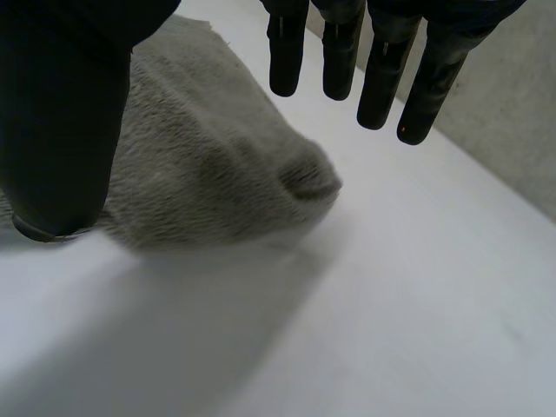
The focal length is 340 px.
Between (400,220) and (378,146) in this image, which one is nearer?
(400,220)

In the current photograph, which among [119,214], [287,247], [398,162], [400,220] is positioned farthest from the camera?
[398,162]

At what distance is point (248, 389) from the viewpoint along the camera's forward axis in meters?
0.165

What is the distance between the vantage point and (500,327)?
28.9cm

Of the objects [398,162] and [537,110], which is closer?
[398,162]

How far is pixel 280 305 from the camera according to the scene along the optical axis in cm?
20.6

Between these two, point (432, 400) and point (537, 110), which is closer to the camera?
point (432, 400)

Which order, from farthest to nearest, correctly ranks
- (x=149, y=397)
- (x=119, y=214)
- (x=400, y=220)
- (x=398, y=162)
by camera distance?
(x=398, y=162) → (x=400, y=220) → (x=119, y=214) → (x=149, y=397)

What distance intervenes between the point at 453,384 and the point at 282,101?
31.1 cm

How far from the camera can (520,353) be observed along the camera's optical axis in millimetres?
278

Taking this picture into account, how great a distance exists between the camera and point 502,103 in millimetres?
557

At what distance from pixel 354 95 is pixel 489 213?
0.837 ft

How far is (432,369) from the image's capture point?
22.5 cm

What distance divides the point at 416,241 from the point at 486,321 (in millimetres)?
86

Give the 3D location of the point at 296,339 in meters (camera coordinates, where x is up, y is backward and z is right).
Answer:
(-0.076, -0.195, 0.012)

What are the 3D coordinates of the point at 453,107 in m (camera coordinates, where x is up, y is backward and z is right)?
(0.173, -0.599, 0.315)

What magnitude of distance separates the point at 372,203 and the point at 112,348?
0.829 feet

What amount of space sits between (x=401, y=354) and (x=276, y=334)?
0.091 metres

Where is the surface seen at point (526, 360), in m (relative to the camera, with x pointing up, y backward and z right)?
(-0.126, -0.274, 0.203)

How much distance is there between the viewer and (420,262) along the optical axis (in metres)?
0.301

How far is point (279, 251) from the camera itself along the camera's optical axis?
234 millimetres

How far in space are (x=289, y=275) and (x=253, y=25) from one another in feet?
1.504

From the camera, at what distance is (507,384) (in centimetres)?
24.7
